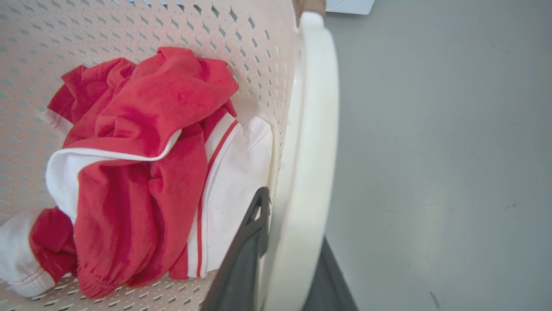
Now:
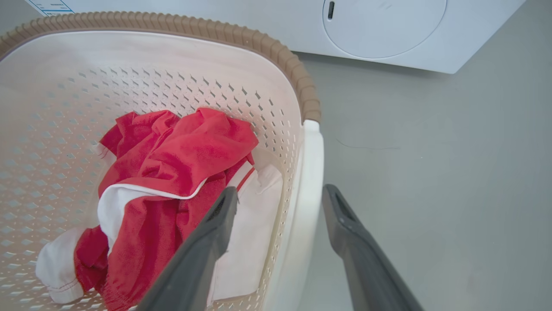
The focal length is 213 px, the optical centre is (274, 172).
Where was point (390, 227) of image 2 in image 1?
[406, 184]
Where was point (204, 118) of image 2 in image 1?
[165, 58]
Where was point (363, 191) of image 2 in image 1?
[374, 143]
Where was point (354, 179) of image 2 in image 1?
[363, 130]
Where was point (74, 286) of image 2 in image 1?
[40, 276]
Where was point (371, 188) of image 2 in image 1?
[384, 139]
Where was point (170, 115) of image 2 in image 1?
[126, 63]
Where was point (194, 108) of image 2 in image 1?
[155, 49]
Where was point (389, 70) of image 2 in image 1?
out of view
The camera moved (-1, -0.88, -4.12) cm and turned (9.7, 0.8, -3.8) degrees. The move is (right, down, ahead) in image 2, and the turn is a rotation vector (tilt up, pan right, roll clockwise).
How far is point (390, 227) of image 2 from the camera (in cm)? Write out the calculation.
Same point in image 1: (406, 184)
Lens distortion: small
Corrected for the turn = (406, 184) rotated by (-9.7, -0.8, 3.8) degrees = (403, 230)
Disparity in x = 403 - 390 = 13 px
Pixels from centre = 403 - 274 = 129 px
Depth = (focal length * move right - pixels from centre * move ahead) / disparity = (213 * (-1) - 129 * (-4.12)) / 13 = (-213 - (-531.48)) / 13 = 318.48 / 13 = 24.5 cm
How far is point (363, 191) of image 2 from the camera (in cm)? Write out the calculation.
Same point in image 1: (374, 143)
Lens distortion: small
Corrected for the turn = (374, 143) rotated by (-9.7, -0.8, 3.8) degrees = (370, 186)
Disparity in x = 370 - 363 = 7 px, too small to triangulate
Estimated depth ≈ 26.1 cm
